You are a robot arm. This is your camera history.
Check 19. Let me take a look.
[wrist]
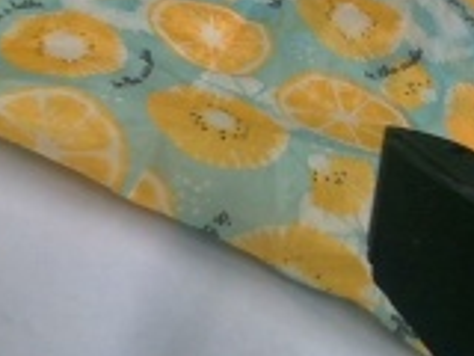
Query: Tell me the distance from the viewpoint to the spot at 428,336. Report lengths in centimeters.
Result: 9.4 cm
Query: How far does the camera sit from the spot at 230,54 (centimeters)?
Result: 25.6 cm
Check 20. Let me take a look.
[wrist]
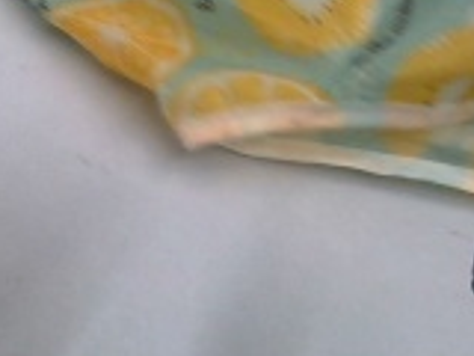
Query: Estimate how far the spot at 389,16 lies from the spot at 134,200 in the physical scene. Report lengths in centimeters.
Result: 12.5 cm
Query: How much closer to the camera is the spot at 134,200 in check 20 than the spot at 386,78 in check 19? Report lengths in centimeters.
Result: 9.0 cm
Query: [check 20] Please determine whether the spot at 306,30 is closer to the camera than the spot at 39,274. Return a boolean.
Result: false
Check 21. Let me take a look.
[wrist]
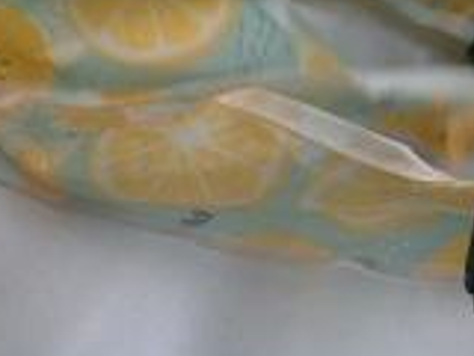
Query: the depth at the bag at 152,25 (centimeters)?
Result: 16.6 cm
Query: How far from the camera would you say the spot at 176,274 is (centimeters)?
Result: 17.5 cm
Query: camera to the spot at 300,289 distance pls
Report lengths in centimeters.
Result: 18.4 cm
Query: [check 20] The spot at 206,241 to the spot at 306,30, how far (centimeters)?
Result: 9.3 cm
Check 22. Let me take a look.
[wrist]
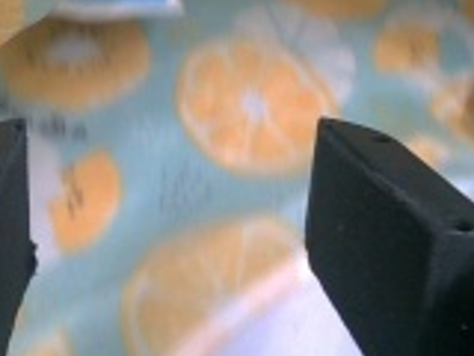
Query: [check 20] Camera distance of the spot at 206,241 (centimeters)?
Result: 18.0 cm
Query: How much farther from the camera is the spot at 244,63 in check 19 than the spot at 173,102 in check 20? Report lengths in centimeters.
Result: 5.5 cm
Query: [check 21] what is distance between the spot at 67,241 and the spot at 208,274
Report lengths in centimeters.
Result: 3.9 cm
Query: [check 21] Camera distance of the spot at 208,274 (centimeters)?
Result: 17.8 cm
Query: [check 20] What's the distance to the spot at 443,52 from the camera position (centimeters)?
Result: 24.0 cm
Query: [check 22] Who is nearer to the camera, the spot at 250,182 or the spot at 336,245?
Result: the spot at 336,245
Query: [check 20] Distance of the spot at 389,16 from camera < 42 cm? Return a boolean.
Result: true
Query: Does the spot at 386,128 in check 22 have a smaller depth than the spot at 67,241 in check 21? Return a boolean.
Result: false
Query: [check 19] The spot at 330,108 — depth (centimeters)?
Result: 24.6 cm
